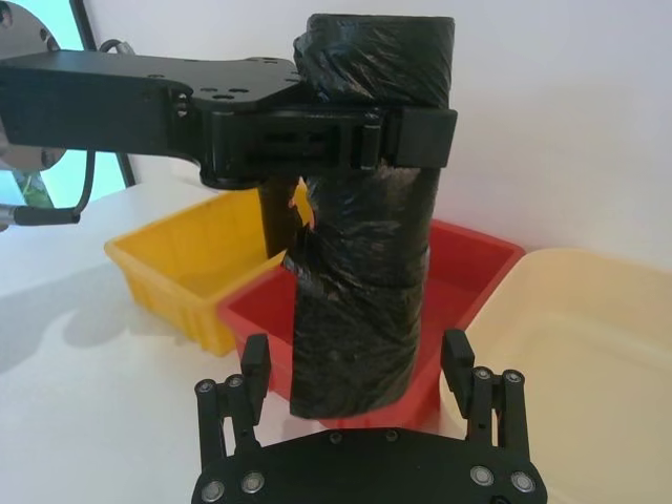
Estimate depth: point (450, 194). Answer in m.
0.442 m.
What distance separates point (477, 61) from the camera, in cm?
37.1 cm.
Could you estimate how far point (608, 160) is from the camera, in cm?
34.0 cm.
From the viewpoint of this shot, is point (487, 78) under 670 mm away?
Yes.
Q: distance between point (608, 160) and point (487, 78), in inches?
4.9 in.
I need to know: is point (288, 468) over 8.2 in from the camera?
No.
